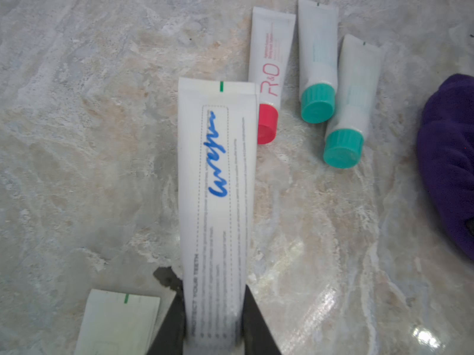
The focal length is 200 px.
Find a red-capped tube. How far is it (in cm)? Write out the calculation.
Position in the image: (271, 61)
Edges: (248, 74), (284, 79)
Span in the image = √((284 − 248)² + (79 − 74)²) = 36 px
Actual span ≈ 3.4 cm
Depth = focal length × actual span ÷ span in the image = 200 × 3.4 ÷ 36 = 18.9 cm
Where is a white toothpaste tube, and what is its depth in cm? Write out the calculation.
Position in the image: (215, 215)
Edges: (179, 213), (252, 215)
Span in the image = √((252 − 179)² + (215 − 213)²) = 73 px
Actual span ≈ 3.2 cm
Depth = focal length × actual span ÷ span in the image = 200 × 3.2 ÷ 73 = 8.8 cm
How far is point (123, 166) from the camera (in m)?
0.166
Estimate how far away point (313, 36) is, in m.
0.207
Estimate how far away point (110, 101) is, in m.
0.180
